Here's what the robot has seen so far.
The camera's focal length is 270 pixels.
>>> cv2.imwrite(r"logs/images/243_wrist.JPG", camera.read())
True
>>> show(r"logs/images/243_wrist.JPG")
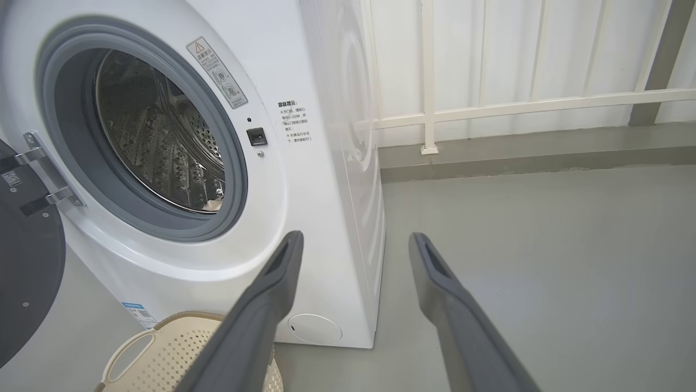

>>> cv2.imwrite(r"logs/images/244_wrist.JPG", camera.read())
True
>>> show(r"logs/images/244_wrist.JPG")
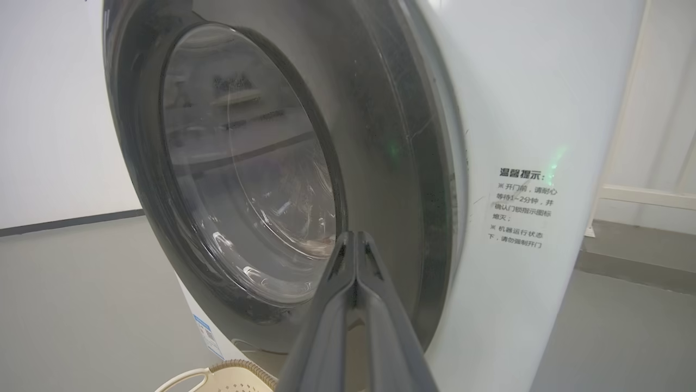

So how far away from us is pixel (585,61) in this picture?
10.2 cm
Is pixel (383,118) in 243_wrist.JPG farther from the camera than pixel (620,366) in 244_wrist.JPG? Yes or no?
Yes
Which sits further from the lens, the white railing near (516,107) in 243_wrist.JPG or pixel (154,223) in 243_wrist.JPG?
The white railing near (516,107) in 243_wrist.JPG
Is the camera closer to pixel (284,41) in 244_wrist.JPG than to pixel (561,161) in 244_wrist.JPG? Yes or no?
No
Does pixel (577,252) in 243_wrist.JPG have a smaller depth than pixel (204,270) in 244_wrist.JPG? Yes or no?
No
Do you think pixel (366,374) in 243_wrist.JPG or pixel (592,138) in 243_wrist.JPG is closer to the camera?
Pixel (366,374) in 243_wrist.JPG
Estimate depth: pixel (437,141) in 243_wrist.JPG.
113.6 cm
